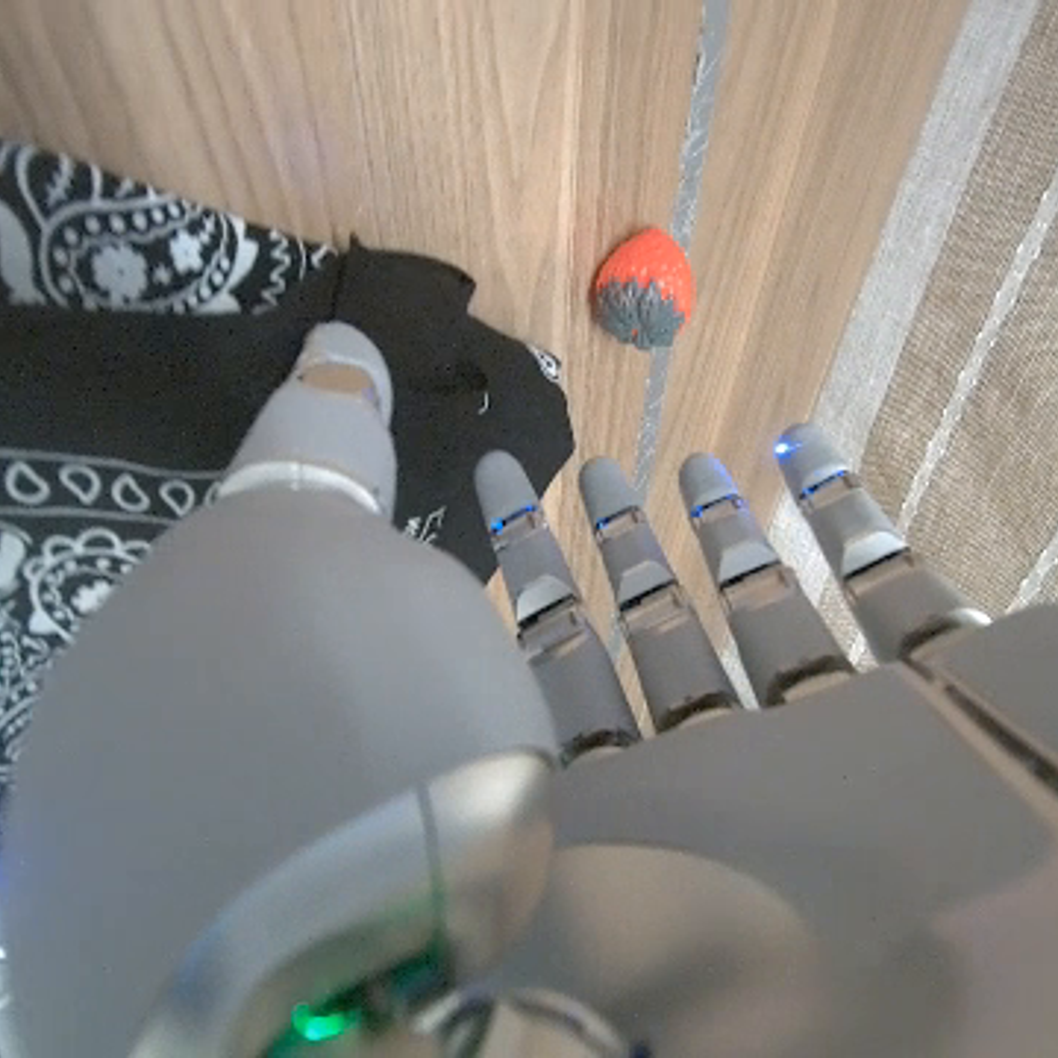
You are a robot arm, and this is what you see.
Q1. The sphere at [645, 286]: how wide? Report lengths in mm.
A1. approx. 43 mm

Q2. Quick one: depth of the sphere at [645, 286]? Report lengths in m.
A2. approx. 0.261 m

